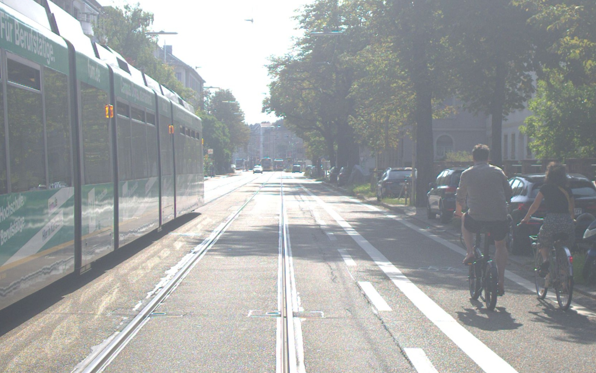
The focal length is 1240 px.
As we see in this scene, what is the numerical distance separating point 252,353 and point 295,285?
592 centimetres

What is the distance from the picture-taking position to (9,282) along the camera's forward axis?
10471 mm

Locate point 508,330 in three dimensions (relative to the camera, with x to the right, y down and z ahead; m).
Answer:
(2.08, 1.41, 12.29)

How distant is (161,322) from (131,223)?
647 centimetres

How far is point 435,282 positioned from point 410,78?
78.9 feet

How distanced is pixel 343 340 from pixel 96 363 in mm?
2406

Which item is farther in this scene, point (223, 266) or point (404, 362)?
point (223, 266)

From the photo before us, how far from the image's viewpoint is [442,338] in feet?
36.8

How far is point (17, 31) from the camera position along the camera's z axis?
11107 millimetres

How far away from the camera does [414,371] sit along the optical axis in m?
9.52

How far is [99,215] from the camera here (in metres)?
15.4

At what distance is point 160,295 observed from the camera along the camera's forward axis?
1463 centimetres

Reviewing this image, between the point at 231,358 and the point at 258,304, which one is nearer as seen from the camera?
the point at 231,358

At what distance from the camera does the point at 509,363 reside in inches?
392

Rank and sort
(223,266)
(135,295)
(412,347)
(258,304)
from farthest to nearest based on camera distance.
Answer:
1. (223,266)
2. (135,295)
3. (258,304)
4. (412,347)

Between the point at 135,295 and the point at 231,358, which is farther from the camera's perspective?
the point at 135,295

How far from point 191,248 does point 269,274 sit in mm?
5470

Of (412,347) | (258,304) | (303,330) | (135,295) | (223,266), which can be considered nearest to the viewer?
(412,347)

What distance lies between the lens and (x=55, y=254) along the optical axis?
12.5 metres

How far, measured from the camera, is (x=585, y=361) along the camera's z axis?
33.9 ft

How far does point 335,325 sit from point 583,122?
37127 millimetres

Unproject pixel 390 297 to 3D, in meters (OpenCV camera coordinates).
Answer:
(1.10, 1.32, 14.85)

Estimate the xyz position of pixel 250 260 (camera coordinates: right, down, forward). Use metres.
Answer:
(-0.77, 1.19, 20.02)
